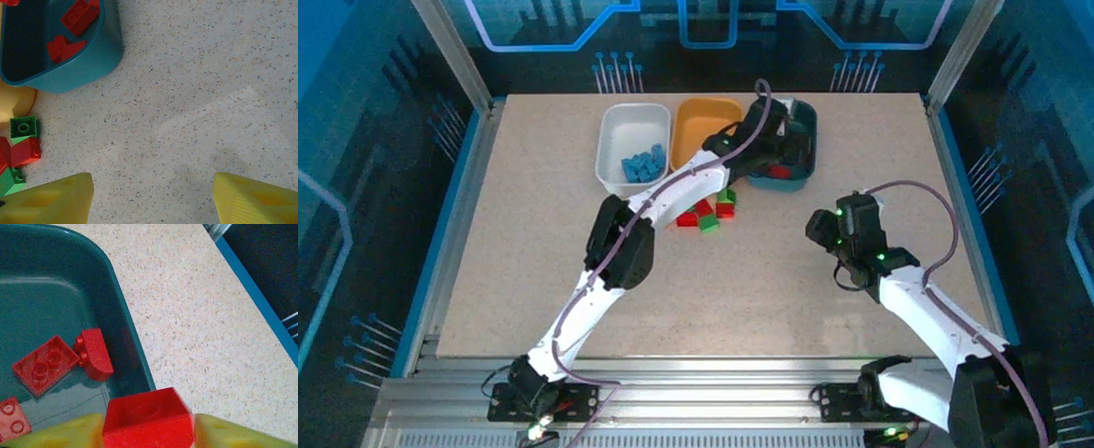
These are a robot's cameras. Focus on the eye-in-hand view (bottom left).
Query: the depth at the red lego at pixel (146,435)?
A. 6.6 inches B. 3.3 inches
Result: B. 3.3 inches
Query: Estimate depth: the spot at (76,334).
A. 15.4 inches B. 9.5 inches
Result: B. 9.5 inches
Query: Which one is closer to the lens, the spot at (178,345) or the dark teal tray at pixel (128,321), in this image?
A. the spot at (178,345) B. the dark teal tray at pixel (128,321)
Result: B. the dark teal tray at pixel (128,321)
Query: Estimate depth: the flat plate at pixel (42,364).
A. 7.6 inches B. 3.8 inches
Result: A. 7.6 inches
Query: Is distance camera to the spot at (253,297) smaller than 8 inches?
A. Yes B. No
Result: B. No
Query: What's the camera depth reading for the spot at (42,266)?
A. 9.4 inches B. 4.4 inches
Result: A. 9.4 inches
